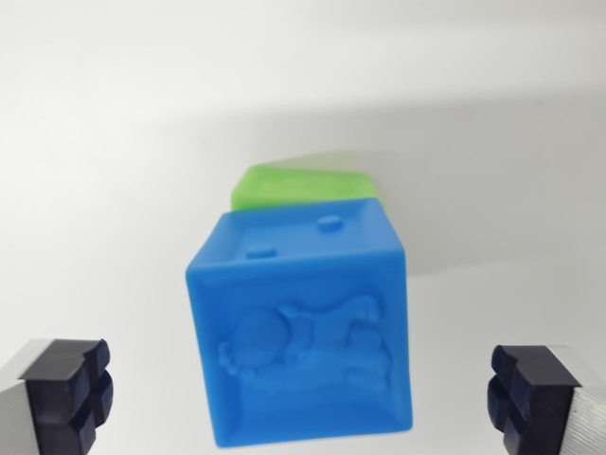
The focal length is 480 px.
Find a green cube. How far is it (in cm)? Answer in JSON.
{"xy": [266, 187], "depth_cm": 18.0}
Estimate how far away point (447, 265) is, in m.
0.23
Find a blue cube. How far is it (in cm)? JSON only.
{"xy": [297, 286], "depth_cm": 12.1}
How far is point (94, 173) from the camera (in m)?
0.21
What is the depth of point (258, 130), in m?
0.21
